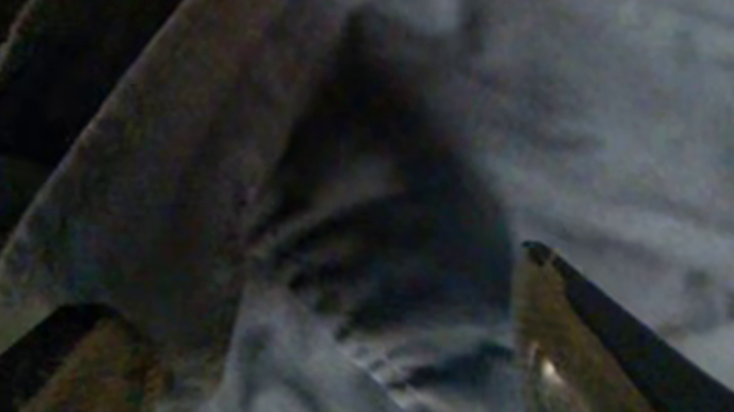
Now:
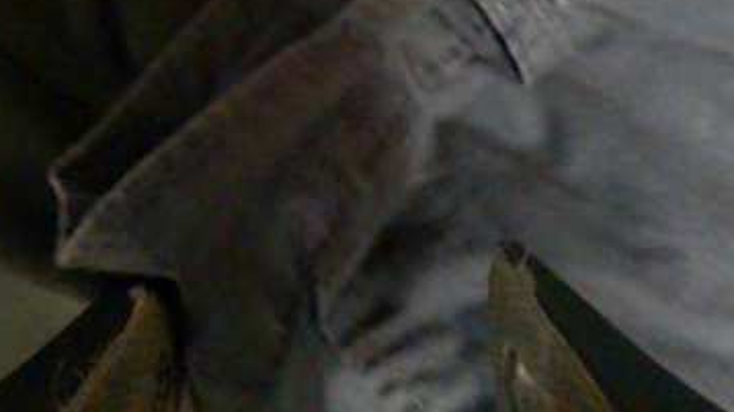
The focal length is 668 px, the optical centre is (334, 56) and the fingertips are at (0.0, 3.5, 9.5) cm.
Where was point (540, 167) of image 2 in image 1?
[455, 56]
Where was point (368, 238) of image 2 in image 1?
[282, 143]
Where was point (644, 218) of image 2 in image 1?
[563, 109]
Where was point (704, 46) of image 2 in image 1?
out of view
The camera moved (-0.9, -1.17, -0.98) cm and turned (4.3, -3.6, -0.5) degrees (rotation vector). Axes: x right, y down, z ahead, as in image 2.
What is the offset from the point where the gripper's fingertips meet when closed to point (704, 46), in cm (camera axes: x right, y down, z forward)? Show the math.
Same point in image 1: out of view, so can't triangulate
Estimated depth ≈ 12.0 cm
Right of the camera = (x - centre x) * depth / focal length = (704 - 334) * 12.0 / 668 = 6.6 cm
Down from the camera = (y - centre y) * depth / focal length = (46 - 56) * 12.0 / 668 = -0.2 cm
Offset = (right, down, depth) - fingertips = (6.6, -0.2, 12.0) - (0.0, 3.5, 9.5) = (6.6, -3.7, 2.5) cm
Between the fingers? no
